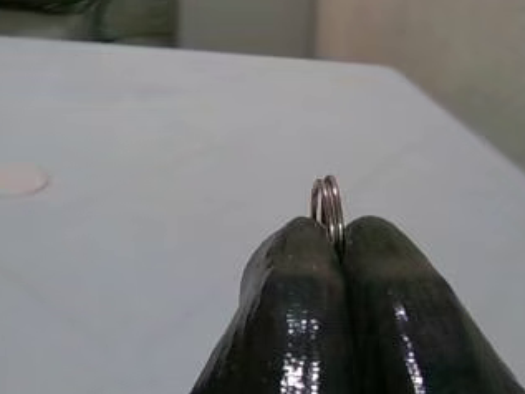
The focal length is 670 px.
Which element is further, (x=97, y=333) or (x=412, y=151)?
(x=412, y=151)

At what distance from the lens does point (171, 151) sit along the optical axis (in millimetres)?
471

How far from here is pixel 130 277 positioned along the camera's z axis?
1.031 ft

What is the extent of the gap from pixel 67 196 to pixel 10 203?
0.030m

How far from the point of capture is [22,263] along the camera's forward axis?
315mm

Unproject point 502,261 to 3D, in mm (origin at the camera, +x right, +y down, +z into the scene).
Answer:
(133, 35, 370)

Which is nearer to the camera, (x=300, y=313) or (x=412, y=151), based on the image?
(x=300, y=313)

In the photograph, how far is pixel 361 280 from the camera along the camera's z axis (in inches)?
2.97

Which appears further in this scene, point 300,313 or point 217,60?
point 217,60

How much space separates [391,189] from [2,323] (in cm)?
26.6

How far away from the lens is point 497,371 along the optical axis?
0.065 metres

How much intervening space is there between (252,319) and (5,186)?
351 mm

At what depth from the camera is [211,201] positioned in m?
0.403

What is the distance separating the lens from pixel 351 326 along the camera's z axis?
2.86 inches

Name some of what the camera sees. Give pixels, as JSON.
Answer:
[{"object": "small metal key ring", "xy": [329, 197]}]

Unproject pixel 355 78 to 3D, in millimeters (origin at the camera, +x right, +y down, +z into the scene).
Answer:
(104, -132, 755)

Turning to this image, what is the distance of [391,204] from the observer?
42.5cm

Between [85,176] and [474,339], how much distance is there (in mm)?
373
